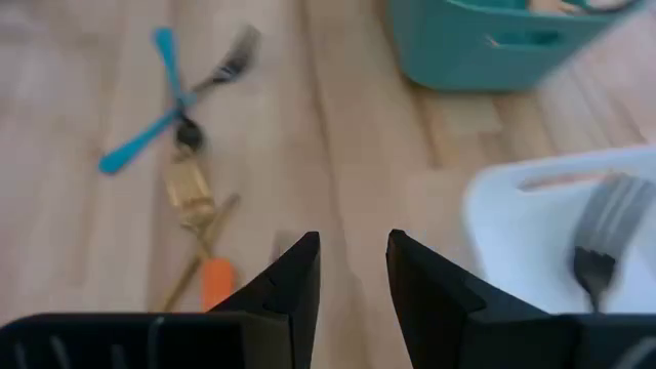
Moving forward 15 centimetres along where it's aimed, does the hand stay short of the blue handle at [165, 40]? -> yes
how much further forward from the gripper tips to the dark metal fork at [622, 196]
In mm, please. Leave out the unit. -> 69
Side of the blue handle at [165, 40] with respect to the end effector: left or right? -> left
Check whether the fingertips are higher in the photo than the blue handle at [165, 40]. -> no
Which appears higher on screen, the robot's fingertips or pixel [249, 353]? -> the robot's fingertips
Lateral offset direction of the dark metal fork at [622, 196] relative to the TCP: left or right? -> right
